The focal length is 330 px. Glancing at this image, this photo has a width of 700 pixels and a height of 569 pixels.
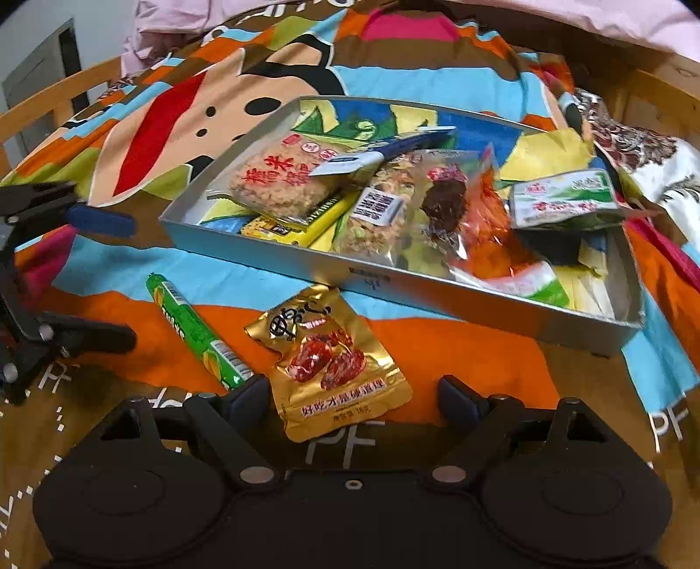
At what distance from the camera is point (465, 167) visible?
0.218 m

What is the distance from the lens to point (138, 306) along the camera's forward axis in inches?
7.91

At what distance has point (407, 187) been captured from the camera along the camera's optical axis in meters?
0.215

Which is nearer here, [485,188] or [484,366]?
[484,366]

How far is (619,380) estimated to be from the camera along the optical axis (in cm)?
14.4

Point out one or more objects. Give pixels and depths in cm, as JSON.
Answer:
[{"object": "metal tray", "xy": [394, 272], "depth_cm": 17.0}, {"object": "green sausage stick", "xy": [193, 333], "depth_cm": 17.4}, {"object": "cartoon bedspread", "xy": [175, 110], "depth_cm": 31.9}, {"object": "gold snack packet", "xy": [333, 359], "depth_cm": 15.8}]

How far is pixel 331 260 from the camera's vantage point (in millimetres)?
182

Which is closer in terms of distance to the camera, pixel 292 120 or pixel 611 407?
pixel 611 407

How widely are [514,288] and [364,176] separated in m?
0.131

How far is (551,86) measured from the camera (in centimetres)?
33.6

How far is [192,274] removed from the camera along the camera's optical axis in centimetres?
22.7

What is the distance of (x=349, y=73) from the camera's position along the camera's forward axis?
0.364 m

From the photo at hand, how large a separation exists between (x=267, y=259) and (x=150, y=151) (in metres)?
0.259

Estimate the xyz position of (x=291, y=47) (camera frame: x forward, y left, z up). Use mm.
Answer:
(359, 91, 363)

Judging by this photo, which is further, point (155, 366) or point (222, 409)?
point (155, 366)

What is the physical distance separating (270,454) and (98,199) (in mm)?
338

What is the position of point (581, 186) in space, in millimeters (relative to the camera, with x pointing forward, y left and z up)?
(217, -194, 98)

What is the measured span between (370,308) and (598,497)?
164mm
